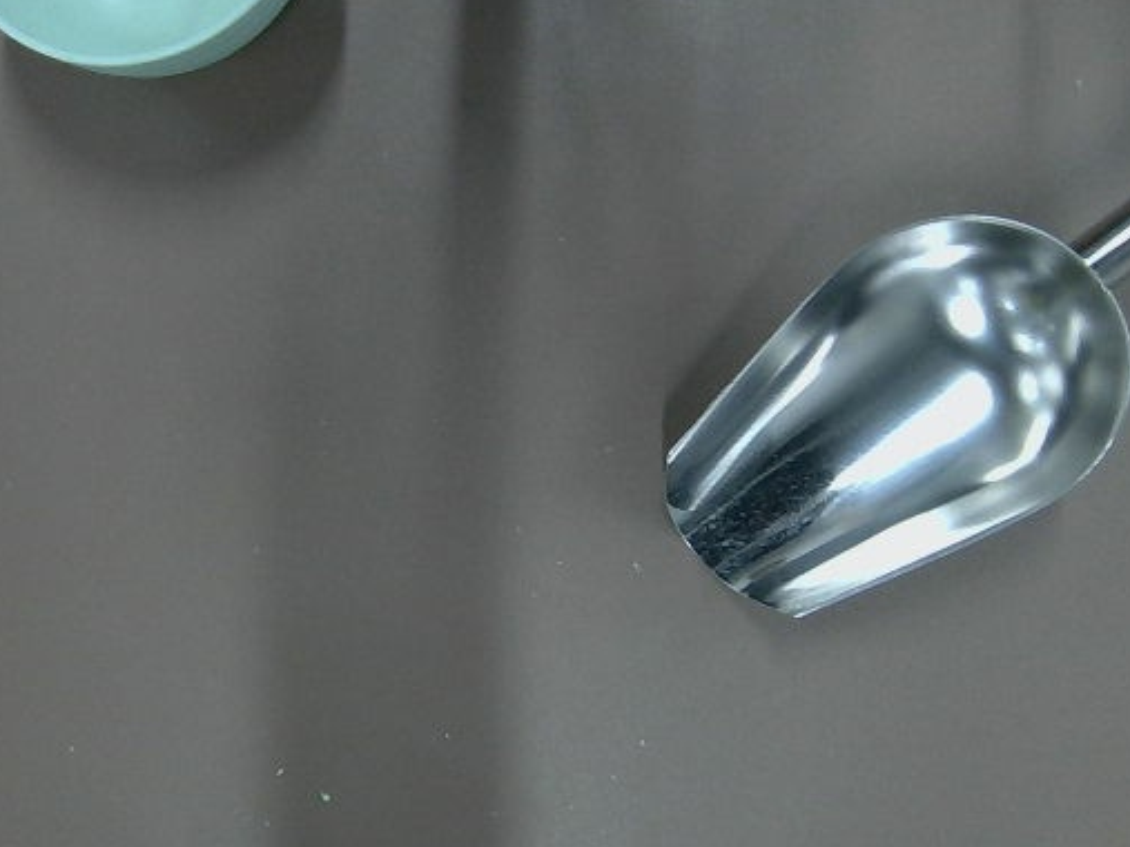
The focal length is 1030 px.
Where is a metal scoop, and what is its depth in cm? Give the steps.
Pixel: (894, 415)
Edge pixels: (865, 250), (998, 527)
Size in the image = sqrt((998 - 865)^2 + (527 - 250)^2) = 307 px
Physical size ≈ 9.7 cm
Distance = focal length * physical size / size in the image = 1030 * 9.7 / 307 = 32.5 cm
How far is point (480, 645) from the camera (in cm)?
37.4
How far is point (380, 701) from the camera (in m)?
0.38
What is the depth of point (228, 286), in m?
0.39
